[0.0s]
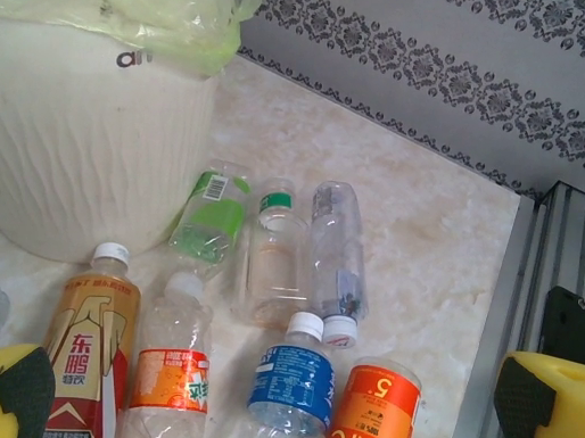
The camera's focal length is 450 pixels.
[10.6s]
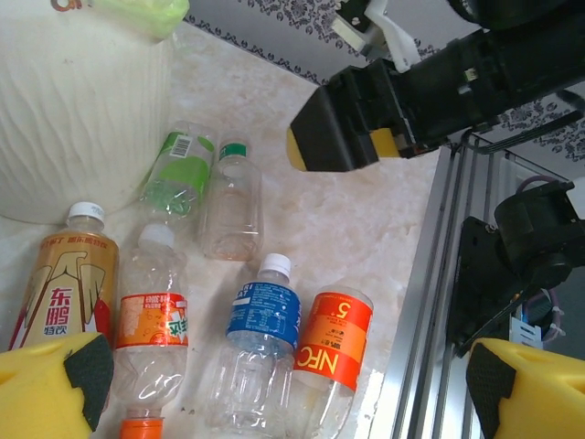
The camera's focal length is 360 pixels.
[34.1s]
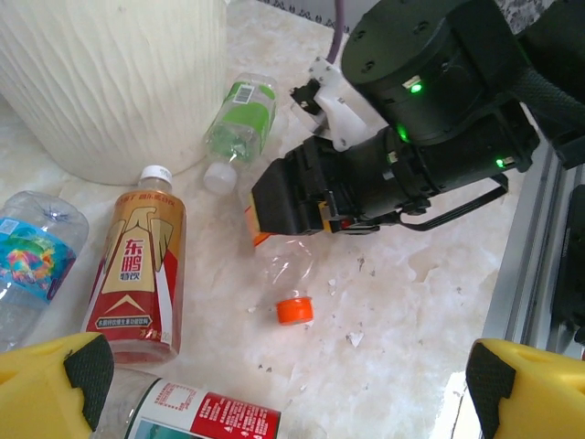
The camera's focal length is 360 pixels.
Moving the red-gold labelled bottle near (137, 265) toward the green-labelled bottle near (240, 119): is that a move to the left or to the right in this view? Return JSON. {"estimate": "right"}
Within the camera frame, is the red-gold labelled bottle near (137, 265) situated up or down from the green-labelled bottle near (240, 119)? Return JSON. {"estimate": "down"}
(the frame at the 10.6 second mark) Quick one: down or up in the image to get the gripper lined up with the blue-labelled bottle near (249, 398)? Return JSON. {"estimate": "down"}
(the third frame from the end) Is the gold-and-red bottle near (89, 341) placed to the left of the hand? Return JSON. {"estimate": true}
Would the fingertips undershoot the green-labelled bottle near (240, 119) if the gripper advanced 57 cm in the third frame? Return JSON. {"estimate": false}
